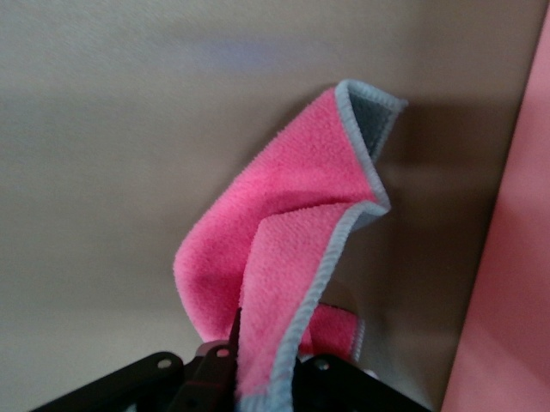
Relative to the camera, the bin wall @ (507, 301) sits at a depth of 17 centimetres.
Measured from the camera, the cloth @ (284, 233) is 14 centimetres away.
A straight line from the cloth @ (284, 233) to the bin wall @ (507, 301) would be 13 centimetres long.
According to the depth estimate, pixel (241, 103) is 16 centimetres from the camera.
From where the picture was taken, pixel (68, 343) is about 21 centimetres away.
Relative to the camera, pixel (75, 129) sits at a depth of 16 centimetres.
